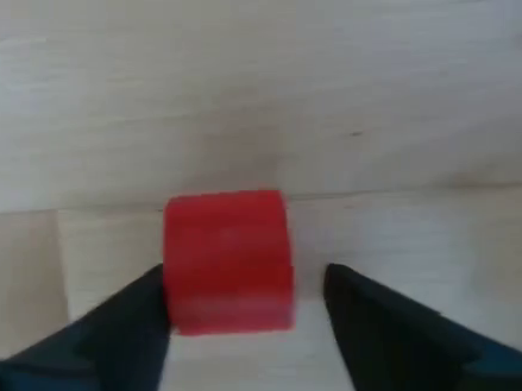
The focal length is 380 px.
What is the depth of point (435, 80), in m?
0.097
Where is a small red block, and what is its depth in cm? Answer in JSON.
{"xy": [228, 271], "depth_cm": 8.1}
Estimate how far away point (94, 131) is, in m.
0.106
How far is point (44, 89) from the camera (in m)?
0.104
